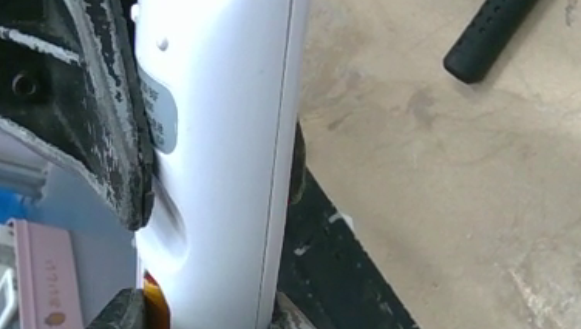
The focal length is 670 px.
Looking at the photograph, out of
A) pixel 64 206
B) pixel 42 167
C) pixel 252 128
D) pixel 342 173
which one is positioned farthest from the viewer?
pixel 42 167

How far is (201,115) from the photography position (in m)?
0.106

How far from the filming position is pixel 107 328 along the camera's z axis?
110 mm

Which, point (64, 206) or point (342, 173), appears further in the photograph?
point (64, 206)

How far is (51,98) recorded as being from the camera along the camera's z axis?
16.7 centimetres

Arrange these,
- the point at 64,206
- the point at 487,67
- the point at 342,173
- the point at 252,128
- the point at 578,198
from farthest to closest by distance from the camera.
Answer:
the point at 64,206
the point at 342,173
the point at 487,67
the point at 578,198
the point at 252,128

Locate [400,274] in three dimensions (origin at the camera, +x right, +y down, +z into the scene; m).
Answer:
(0.051, 0.052, 0.321)

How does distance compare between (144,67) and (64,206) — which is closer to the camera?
(144,67)

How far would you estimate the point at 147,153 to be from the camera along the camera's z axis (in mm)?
115

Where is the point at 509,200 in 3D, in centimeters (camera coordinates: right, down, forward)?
(8.9, 1.5, 28.8)

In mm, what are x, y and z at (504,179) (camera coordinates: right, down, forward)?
(89, 7, 293)

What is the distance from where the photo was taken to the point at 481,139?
0.306 metres

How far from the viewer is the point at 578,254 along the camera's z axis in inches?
10.23

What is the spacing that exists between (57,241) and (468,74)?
45.1 cm

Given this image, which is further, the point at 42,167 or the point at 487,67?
the point at 42,167

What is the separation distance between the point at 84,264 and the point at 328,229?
1.036 feet

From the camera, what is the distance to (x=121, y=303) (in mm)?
126

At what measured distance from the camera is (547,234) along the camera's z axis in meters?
0.271

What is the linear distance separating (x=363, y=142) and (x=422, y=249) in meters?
0.072

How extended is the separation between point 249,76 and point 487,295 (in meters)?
0.211

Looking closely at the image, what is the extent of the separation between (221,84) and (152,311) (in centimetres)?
5.0

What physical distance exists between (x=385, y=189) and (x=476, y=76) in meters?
0.070

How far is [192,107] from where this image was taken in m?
0.106
